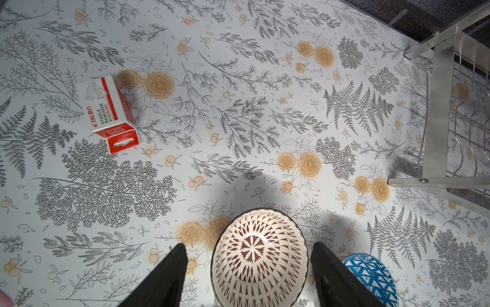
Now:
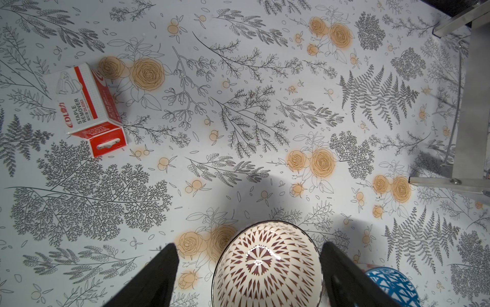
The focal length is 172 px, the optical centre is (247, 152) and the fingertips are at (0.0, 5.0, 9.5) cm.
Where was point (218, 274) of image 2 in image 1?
[215, 260]
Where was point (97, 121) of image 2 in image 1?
[117, 122]
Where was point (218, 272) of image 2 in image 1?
[215, 258]
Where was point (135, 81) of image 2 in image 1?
[148, 90]
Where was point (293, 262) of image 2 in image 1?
[283, 249]
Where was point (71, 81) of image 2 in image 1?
[97, 89]
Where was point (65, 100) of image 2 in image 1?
[92, 104]
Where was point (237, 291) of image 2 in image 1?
[233, 275]
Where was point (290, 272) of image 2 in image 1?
[280, 259]
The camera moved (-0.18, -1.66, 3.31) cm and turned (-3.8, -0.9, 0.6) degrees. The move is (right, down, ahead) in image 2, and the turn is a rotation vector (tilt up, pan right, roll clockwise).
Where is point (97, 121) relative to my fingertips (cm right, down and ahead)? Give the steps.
Match in image 1: (117, 122)
Lens distortion: small
Corrected for the turn = (117, 122) rotated by (3.8, 0.9, -0.6) degrees = (119, 112)
Parallax in x = 119 - 97 = 22 px
Pixels from centre = 119 - 247 = -128 px
Depth = (focal length * move right - pixels from centre * move ahead) / parallax = (172 * (-0.18) - (-128) * 3.31) / 22 = (-30.96 - (-423.68)) / 22 = 392.72 / 22 = 17.9 cm
Right of the camera = (x - centre x) * depth / focal length = (97 - 247) * 17.9 / 172 = -15.6 cm
Down from the camera = (y - centre y) * depth / focal length = (121 - 152) * 17.9 / 172 = -3.2 cm
From the fingertips = (right, down, depth) - fingertips = (-15.6, -3.2, 17.9) - (0.0, 5.0, 9.5) = (-15.6, -8.2, 8.4) cm
Between the fingers? no
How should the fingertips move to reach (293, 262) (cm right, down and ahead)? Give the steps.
Match in image 1: (283, 249)
Lens distortion: small
Corrected for the turn = (283, 249) rotated by (3.8, 0.9, -0.6) degrees = (285, 234)
Parallax in y = 234 - 262 = -28 px
Pixels from centre = 234 - 152 = 82 px
Depth = (focal length * move down - pixels from centre * move ahead) / parallax = (172 * (-1.66) - 82 * 3.31) / (-28) = (-285.52 - 271.42) / (-28) = -556.94 / (-28) = 19.9 cm
Right of the camera ≈ 5.3 cm
Down from the camera ≈ 11.9 cm
From the fingertips = (right, down, depth) - fingertips = (5.3, 11.9, 19.9) - (0.0, 5.0, 9.5) = (5.3, 6.9, 10.4) cm
Between the fingers? no
